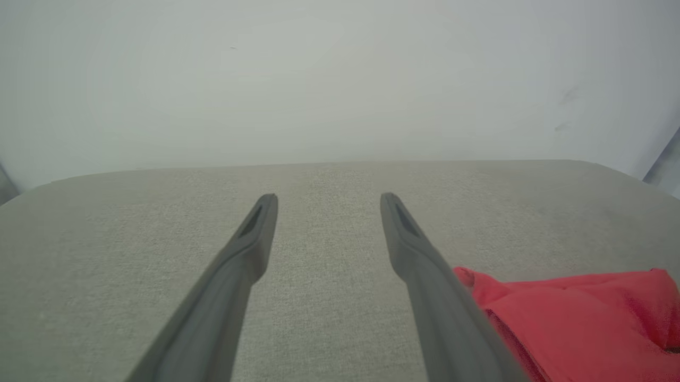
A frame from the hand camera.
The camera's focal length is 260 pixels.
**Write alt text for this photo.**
Two open gripper fingers over a plain grey-beige surface, with a bunched red cloth at the lower right.

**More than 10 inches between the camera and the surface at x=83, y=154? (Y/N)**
Y

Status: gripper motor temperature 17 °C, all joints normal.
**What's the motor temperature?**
17 °C

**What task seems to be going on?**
Possibly handling or folding cloth

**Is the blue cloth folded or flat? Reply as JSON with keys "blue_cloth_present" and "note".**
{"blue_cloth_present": false, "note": "There is no blue cloth; the cloth in view is red and looks folded or bunched."}

